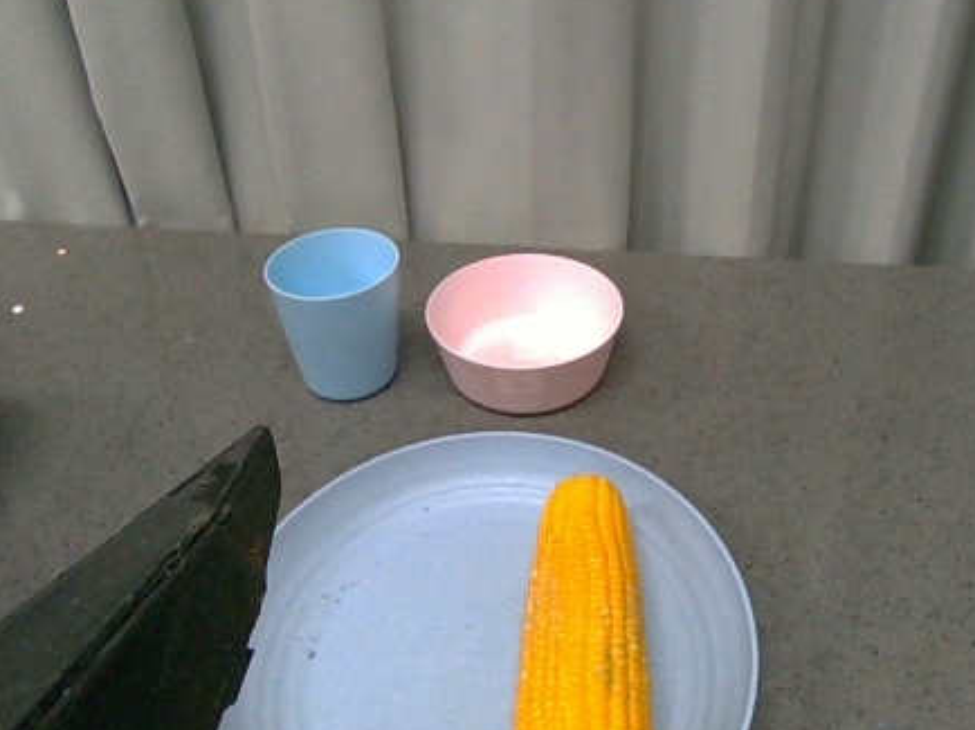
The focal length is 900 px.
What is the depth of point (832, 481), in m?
0.479
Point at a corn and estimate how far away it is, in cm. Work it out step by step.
Pixel: (585, 641)
Opposite edges: (524, 625), (643, 625)
Size in pixels = 643 - 524 = 119 px
True size ~ 4.8 cm
Distance from the camera = focal length * true size / size in pixels = 900 * 4.8 / 119 = 36.3 cm
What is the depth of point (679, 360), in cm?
57.4
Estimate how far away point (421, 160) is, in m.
0.684
